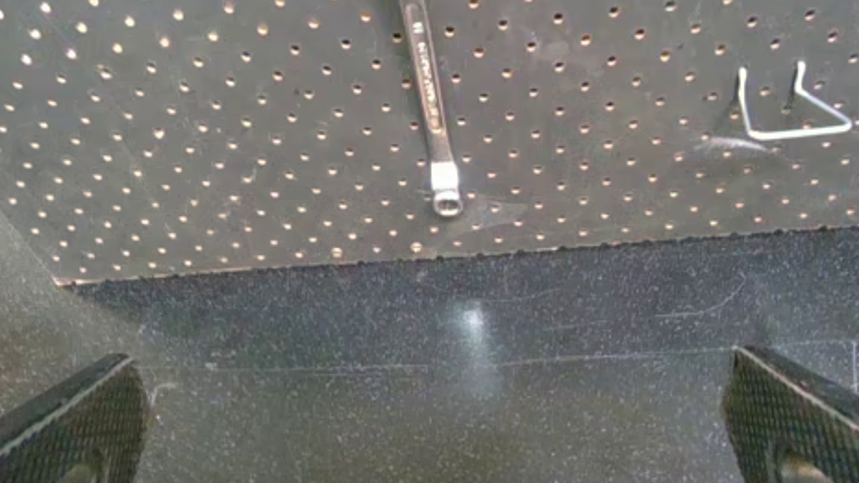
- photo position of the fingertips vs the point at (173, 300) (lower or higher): lower
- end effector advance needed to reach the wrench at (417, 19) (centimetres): 21.4
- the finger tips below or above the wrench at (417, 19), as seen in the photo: below
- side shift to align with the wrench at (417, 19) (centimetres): left: 1.6
